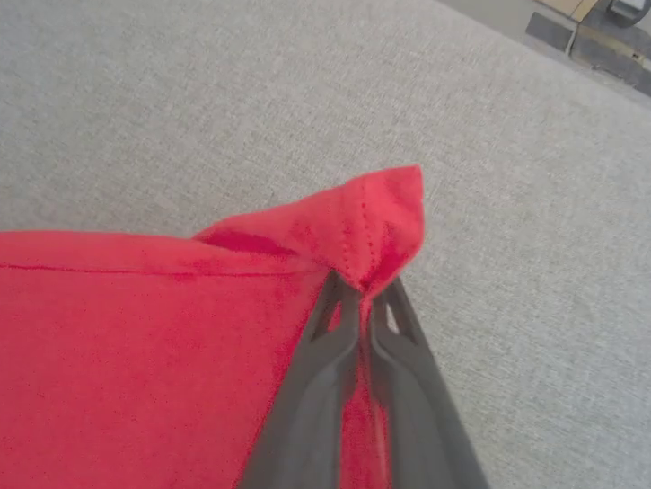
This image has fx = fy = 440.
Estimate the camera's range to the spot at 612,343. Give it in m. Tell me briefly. Roughly 0.206 m from the viewpoint.
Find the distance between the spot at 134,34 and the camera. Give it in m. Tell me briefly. The camera is 0.229 m from the spot at 134,34.
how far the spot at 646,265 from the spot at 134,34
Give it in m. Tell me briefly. I'd say 0.291 m.
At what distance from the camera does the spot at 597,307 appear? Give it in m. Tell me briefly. It's about 0.210 m away.
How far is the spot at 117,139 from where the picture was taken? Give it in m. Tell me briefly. Depth: 0.212 m.
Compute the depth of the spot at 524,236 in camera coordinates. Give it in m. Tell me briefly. Close to 0.218 m.
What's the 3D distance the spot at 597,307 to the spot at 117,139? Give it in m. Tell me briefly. Around 0.246 m, point to point.
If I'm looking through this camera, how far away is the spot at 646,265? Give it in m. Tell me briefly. I'd estimate 0.220 m.
